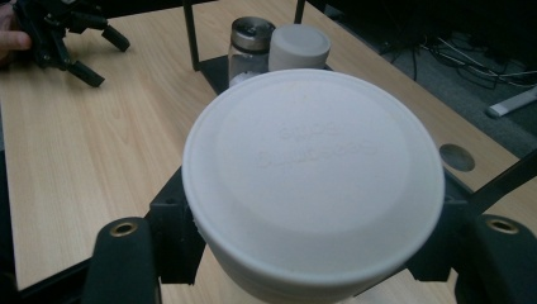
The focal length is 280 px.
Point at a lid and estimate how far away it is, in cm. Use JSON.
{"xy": [313, 169], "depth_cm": 6.8}
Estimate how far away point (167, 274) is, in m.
0.076
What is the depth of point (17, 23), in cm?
36.7
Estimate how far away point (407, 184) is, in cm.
6.6
